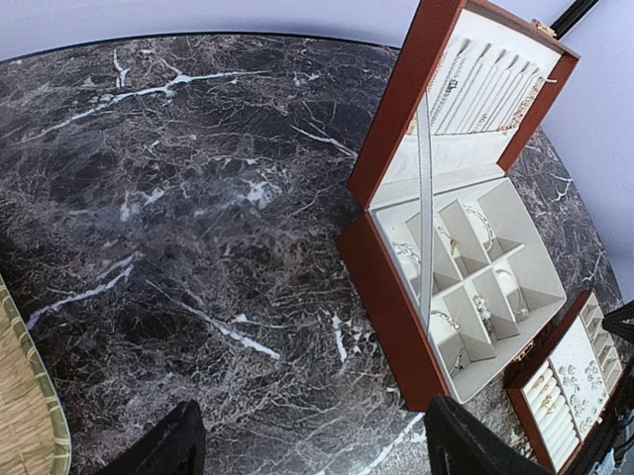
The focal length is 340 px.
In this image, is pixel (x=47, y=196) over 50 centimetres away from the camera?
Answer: No.
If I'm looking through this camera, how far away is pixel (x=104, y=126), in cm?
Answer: Roughly 27.0 centimetres.
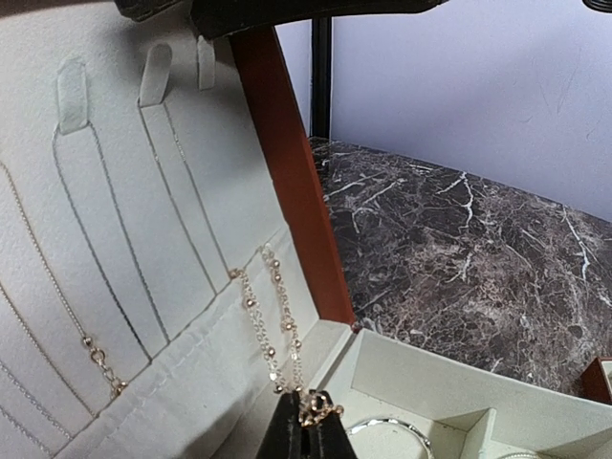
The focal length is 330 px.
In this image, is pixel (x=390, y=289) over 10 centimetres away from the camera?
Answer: Yes.
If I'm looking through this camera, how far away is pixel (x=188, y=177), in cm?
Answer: Roughly 10.1 centimetres.
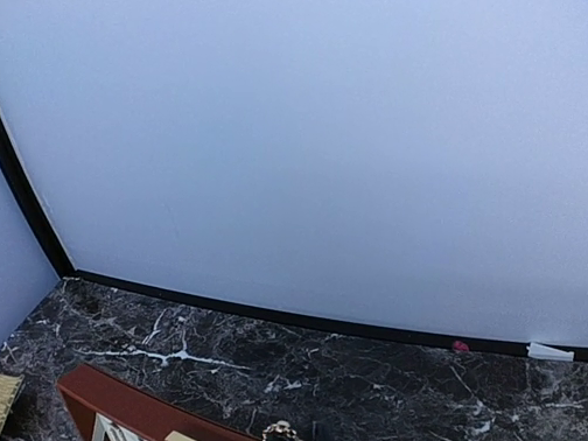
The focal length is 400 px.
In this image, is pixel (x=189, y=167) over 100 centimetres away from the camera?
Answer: No.
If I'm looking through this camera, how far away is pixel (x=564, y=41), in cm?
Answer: Roughly 25.3 centimetres.
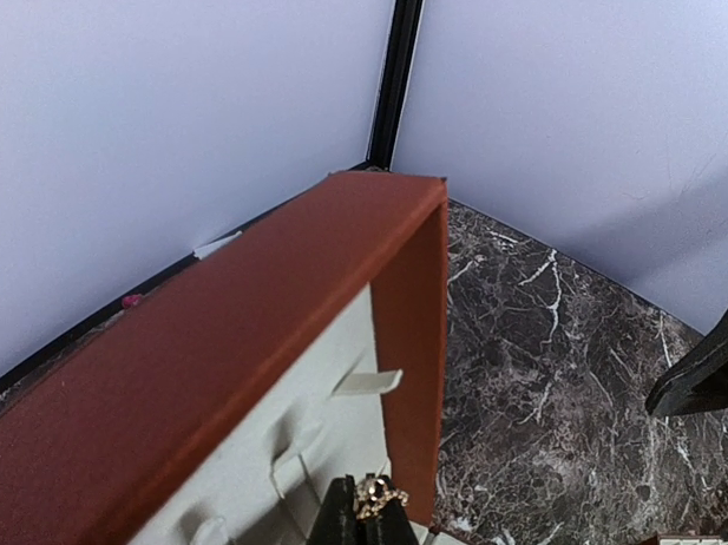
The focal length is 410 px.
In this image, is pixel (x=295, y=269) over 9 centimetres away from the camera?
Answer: No.
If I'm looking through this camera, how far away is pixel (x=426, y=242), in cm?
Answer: Roughly 9.0 centimetres.
